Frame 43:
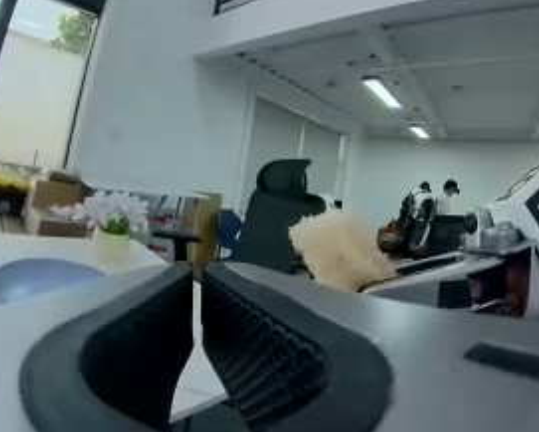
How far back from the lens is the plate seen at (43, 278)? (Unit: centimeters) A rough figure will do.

55cm

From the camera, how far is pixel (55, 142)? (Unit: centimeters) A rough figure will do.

242cm

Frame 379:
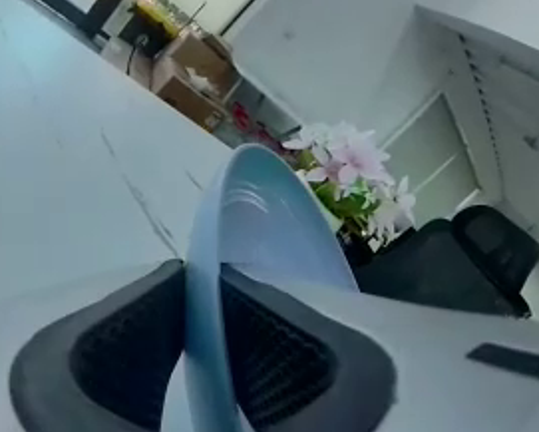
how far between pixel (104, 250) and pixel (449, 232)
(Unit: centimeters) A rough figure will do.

116cm

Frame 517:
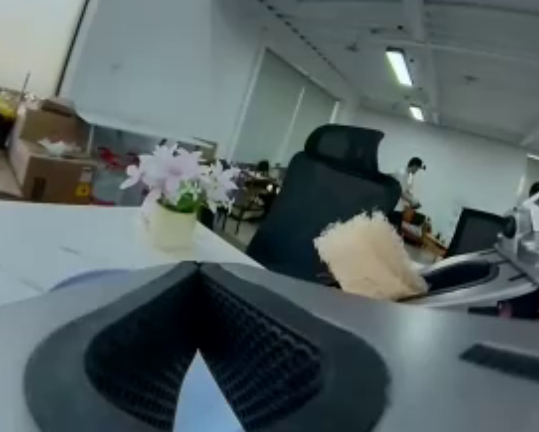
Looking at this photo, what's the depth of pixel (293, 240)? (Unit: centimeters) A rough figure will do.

120cm

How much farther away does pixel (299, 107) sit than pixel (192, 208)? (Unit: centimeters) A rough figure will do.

440cm

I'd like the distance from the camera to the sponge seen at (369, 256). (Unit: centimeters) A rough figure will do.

24cm

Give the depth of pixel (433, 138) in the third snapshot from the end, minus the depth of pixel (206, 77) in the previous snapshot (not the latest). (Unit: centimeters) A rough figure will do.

381cm

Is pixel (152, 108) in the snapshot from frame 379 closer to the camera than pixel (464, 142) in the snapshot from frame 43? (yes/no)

yes

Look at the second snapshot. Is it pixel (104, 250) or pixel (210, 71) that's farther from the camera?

pixel (210, 71)

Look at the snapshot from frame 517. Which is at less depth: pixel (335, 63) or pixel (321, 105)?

pixel (335, 63)

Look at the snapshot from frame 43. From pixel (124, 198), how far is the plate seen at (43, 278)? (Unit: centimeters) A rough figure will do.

31cm

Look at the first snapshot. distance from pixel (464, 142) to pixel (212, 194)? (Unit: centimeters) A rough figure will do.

485cm

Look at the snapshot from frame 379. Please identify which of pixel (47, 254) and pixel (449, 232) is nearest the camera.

pixel (47, 254)

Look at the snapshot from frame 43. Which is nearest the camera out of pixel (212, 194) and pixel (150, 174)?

pixel (150, 174)

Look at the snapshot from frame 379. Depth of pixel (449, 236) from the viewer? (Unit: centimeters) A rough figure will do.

107cm

